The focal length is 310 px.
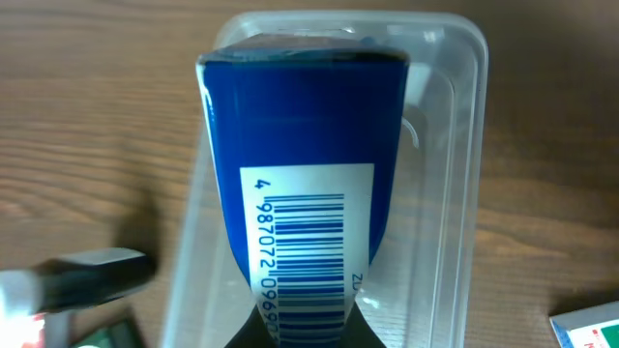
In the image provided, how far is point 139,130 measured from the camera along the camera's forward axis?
288mm

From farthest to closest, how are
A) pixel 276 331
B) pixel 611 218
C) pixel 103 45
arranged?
pixel 103 45 > pixel 611 218 > pixel 276 331

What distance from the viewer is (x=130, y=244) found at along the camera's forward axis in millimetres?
273

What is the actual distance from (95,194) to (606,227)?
1.314 ft

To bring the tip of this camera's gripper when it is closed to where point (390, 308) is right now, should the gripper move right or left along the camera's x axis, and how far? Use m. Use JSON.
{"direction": "right", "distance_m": 0.060}

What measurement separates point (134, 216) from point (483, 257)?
0.28 m

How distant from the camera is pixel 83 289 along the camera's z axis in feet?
0.66

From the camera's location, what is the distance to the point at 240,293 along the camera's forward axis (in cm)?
24.7

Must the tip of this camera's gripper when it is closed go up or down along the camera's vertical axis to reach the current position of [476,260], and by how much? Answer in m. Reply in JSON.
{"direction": "down", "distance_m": 0.026}

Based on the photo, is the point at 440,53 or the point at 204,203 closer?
the point at 440,53

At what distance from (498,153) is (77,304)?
302 millimetres

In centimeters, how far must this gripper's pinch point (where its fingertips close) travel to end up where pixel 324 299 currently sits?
3.7

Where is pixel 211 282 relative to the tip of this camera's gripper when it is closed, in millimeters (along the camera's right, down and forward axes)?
(-77, 54, 158)

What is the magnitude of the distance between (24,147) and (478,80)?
1.385 feet

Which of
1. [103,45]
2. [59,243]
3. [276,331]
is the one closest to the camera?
[276,331]

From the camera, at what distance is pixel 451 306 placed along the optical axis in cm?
21.5

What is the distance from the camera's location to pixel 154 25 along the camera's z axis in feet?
0.99

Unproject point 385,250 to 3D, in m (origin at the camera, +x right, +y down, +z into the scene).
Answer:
(0.057, 0.057, 0.229)

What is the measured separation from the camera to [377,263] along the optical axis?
0.750 feet

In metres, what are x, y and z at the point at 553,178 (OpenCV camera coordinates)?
(0.169, 0.004, 0.213)

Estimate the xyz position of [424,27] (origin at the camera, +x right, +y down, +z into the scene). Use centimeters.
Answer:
(9.2, -11.4, 24.5)

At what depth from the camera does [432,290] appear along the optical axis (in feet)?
0.72

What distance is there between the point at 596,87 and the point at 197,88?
305 mm

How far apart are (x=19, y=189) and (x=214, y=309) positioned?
0.24m

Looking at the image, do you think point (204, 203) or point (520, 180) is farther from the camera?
point (204, 203)

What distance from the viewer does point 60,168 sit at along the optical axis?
11.83 inches

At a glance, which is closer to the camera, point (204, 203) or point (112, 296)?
point (112, 296)
